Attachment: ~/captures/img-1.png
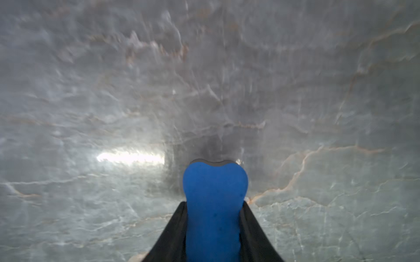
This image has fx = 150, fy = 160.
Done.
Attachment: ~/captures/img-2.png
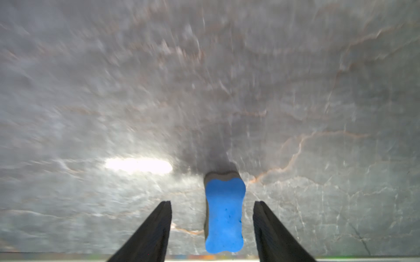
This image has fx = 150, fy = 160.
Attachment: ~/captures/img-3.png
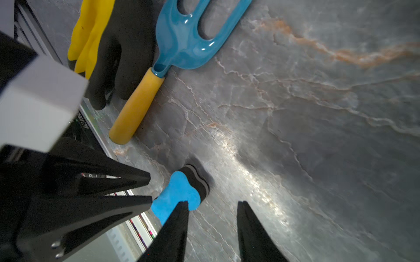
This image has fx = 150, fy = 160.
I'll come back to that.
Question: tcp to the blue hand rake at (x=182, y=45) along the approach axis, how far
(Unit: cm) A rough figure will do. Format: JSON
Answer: {"result_cm": 9}

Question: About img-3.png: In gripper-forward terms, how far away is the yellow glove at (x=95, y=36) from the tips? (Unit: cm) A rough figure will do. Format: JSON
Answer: {"result_cm": 12}

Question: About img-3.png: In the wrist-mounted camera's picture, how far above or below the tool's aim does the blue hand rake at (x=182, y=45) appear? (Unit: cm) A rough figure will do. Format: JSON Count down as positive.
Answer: {"down_cm": -9}

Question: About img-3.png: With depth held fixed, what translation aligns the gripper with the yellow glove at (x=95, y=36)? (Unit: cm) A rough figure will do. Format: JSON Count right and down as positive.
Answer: {"right_cm": -13, "down_cm": -10}

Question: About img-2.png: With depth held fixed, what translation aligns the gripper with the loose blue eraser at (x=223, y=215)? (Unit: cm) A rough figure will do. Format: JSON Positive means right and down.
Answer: {"right_cm": 1, "down_cm": 4}

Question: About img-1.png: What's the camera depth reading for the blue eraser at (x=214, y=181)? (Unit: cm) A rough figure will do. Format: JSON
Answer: {"result_cm": 8}

